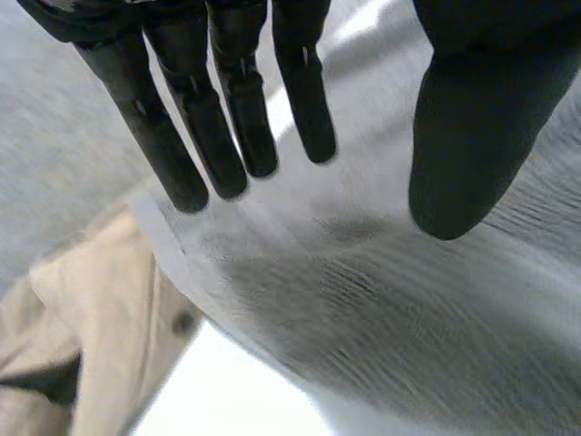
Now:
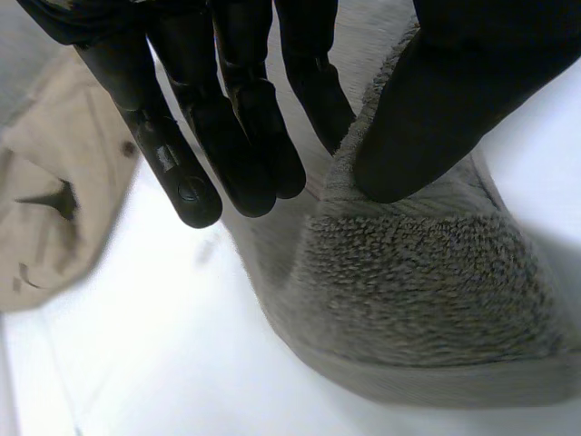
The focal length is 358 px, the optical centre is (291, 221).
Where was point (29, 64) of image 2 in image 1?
[127, 183]
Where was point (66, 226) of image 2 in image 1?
[53, 424]
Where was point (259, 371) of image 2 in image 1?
out of view
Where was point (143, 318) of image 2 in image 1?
out of view
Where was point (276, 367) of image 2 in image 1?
out of view
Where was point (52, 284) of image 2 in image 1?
out of view
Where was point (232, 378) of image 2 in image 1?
out of view
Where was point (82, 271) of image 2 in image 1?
out of view
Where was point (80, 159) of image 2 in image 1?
[106, 331]
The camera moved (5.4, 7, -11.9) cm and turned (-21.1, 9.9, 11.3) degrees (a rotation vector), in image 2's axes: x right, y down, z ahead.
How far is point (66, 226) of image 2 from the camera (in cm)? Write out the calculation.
Same point in image 1: (53, 424)
Lens distortion: small
Without the rotation = (53, 424) rotated by (21.1, -9.9, -11.3) degrees = (32, 333)
Disparity in y = 333 - 226 = 107 px
Pixels from centre = 333 - 221 = 112 px
Depth = (focal length · move down - pixels from centre · move ahead) / disparity = (358 · 7 - 112 · (-11.9)) / 107 = (2506 - (-1332.8)) / 107 = 3838.8 / 107 = 35.9 cm
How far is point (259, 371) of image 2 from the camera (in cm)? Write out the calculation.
Same point in image 1: out of view, so can't triangulate
Depth ≈ 20.7 cm
